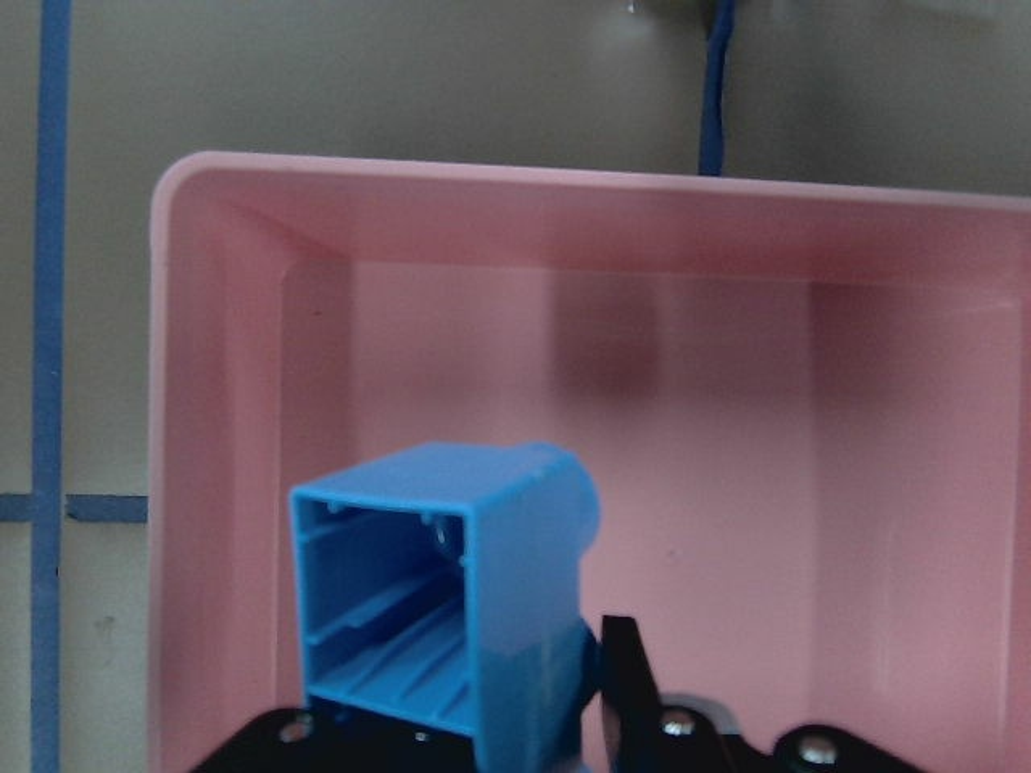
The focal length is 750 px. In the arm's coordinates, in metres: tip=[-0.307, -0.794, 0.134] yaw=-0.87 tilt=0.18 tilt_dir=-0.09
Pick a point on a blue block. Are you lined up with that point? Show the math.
Blue block: at (442, 604)
Where the gripper would land: (577, 657)
Offset right in the picture ~ -0.028 m
Offset up in the picture ~ 0.008 m
Picture right, in the arm's axes = (cos(yaw), sin(yaw)) = (cos(-0.87), sin(-0.87)) = (0.645, -0.764)
Picture up, in the arm's axes = (-sin(yaw), cos(yaw)) = (0.764, 0.645)
Move = offset right * picture right + offset up * picture up = -0.028 * (0.645, -0.764) + 0.008 * (0.764, 0.645) = (-0.012, 0.027) m
Goal = tip + move = (-0.307, -0.794) + (-0.012, 0.027) = (-0.319, -0.767) m
Distance to move = sqrt((-0.012)**2 + 0.027**2) = 0.030 m
Lined up (within 0.02 m)? 0.030 >= 0.02, so no
